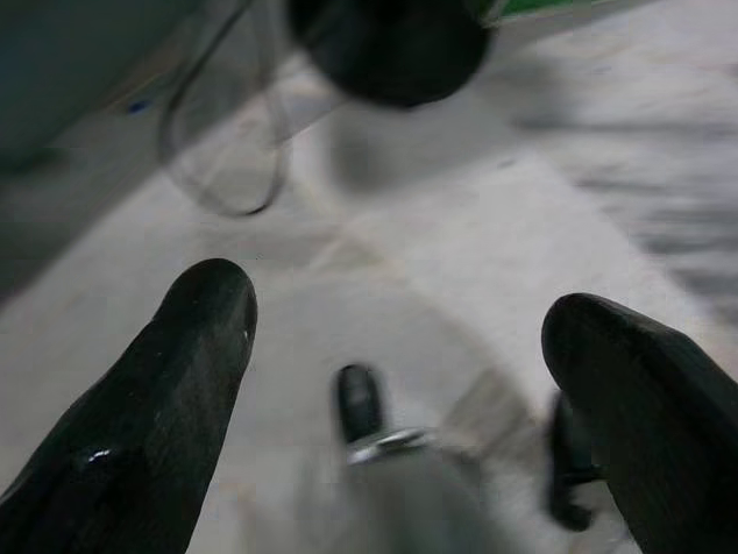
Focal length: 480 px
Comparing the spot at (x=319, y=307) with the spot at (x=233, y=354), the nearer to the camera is the spot at (x=233, y=354).
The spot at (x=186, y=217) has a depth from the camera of 64.7 cm.
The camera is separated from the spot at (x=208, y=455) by 7.9 cm.
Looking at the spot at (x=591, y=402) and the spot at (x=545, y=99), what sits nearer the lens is the spot at (x=591, y=402).
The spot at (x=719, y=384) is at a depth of 6.4 cm.
